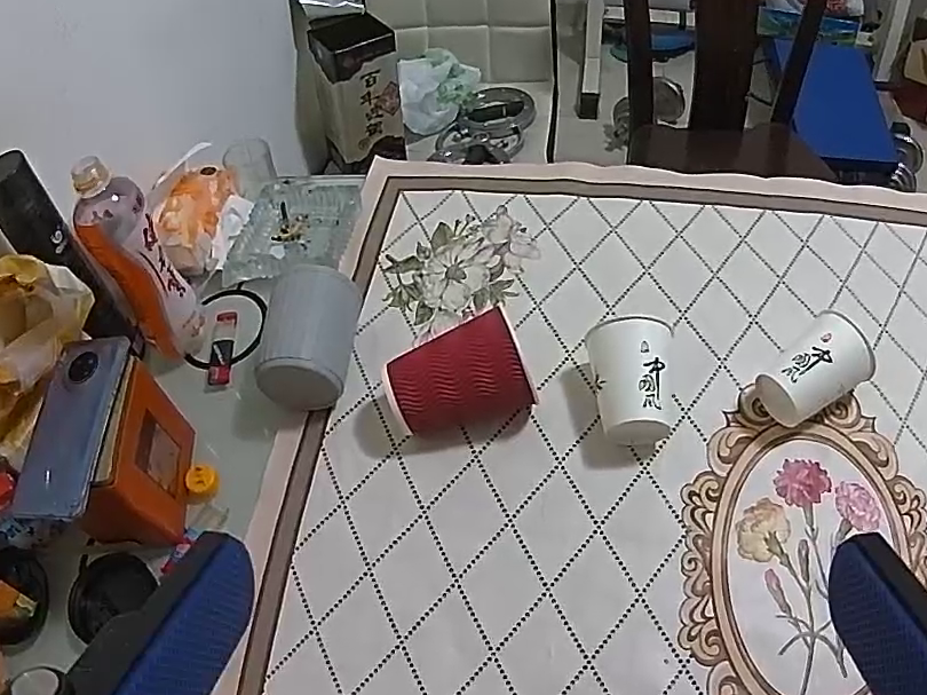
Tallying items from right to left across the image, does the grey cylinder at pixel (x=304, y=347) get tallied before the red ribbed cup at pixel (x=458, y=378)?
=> No.
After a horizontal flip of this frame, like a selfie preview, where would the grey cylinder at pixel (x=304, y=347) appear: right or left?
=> Right.
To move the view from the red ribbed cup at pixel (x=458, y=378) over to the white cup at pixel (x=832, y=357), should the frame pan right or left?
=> Right.
